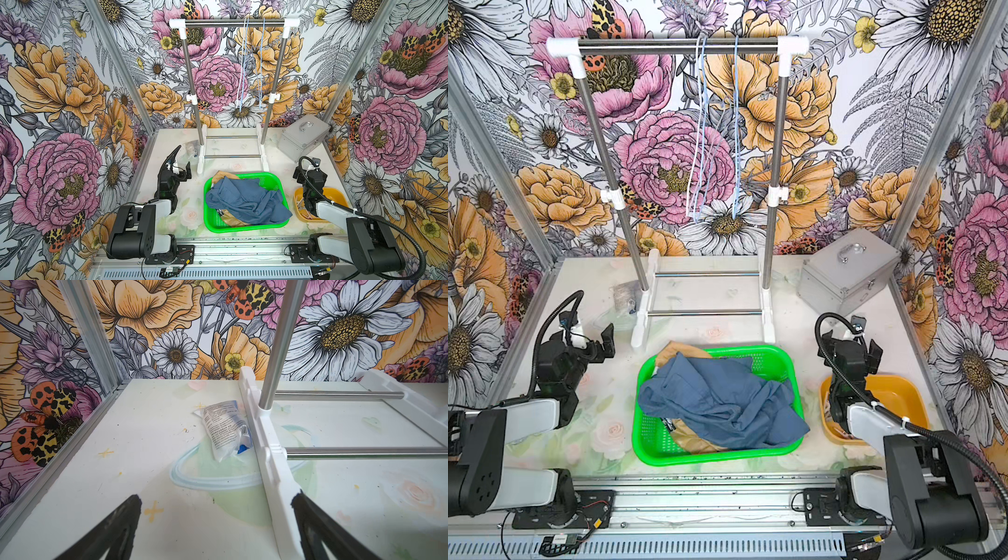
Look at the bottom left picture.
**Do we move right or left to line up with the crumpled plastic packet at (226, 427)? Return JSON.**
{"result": "right"}

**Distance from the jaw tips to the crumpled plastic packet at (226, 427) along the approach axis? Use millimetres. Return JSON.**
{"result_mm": 174}

